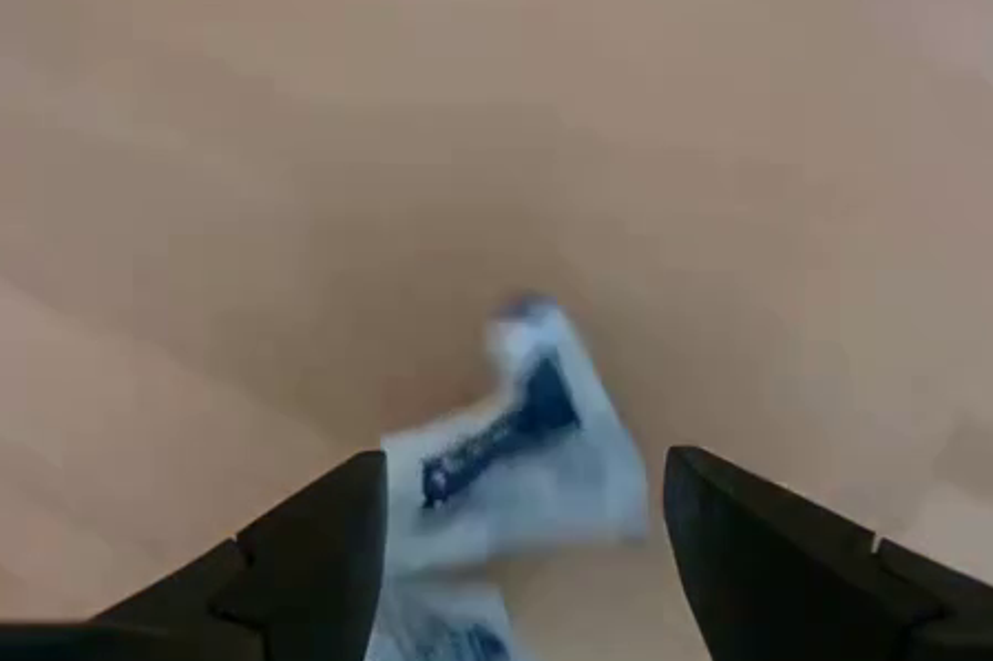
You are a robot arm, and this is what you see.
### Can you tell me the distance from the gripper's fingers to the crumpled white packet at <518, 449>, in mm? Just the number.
7

